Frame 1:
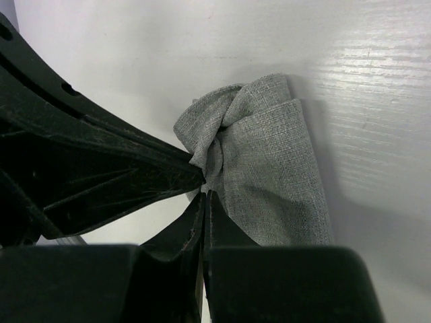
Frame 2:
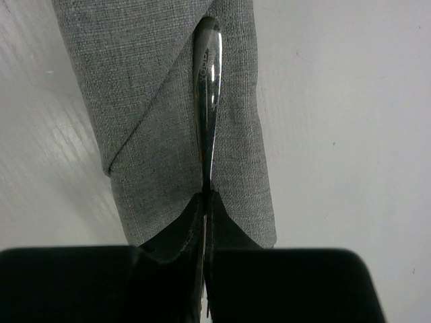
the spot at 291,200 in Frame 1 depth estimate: 13.1 cm
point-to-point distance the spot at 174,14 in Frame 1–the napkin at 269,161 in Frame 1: 13.6 cm
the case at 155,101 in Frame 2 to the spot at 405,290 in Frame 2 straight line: 34.2 cm
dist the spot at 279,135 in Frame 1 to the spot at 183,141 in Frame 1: 5.6 cm
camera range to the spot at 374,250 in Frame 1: 12.3 cm
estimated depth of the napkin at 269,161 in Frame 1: 13.4 cm
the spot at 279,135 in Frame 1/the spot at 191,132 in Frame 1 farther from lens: The spot at 191,132 in Frame 1
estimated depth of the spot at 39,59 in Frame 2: 11.8 cm
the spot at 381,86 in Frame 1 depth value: 10.9 cm
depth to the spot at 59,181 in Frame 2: 14.3 cm
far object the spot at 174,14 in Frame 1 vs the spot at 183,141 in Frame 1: The spot at 174,14 in Frame 1
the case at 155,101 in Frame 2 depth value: 12.6 cm
